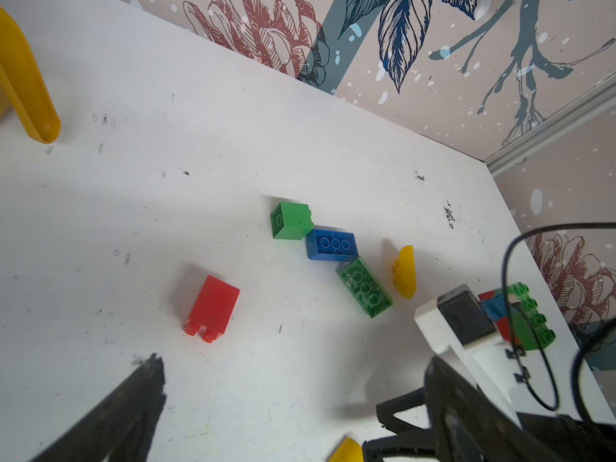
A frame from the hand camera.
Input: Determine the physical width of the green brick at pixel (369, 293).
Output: ~3.6 cm
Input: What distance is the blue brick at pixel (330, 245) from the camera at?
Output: ~33.4 cm
